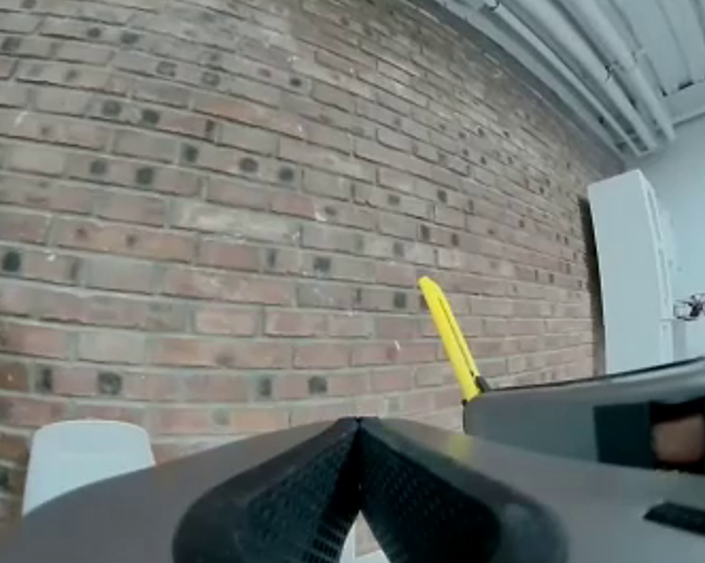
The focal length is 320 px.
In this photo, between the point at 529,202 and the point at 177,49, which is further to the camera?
the point at 529,202

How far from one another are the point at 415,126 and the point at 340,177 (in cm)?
31.6

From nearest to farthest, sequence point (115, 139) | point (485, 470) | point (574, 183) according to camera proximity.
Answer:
point (485, 470) → point (115, 139) → point (574, 183)

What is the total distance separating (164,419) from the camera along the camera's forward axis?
1.534 ft

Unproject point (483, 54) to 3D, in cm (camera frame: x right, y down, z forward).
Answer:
(54.4, -93.8, 110.5)

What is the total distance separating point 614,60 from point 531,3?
666mm

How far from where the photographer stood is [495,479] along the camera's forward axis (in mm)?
63

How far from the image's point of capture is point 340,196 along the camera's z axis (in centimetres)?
68.0

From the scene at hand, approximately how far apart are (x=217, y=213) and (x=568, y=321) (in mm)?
1274

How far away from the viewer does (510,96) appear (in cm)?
115.6

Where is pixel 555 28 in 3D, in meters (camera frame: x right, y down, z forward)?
(0.875, -1.076, 1.018)

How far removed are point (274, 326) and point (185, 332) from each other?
15.6 cm

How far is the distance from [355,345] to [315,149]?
426mm

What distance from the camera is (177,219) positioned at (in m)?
0.512

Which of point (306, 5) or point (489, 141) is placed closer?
point (306, 5)

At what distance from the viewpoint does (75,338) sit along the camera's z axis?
41.3 centimetres

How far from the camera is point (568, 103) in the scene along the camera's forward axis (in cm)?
154.6

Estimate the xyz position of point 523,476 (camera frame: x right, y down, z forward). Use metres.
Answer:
(0.039, 0.045, 0.063)

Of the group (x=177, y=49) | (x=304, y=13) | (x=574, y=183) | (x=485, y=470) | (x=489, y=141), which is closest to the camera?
(x=485, y=470)

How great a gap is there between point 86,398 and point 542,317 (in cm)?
125.1

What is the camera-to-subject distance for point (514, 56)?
126.8 centimetres

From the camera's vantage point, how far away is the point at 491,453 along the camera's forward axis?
3.08 inches

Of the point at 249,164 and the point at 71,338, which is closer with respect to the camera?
the point at 71,338
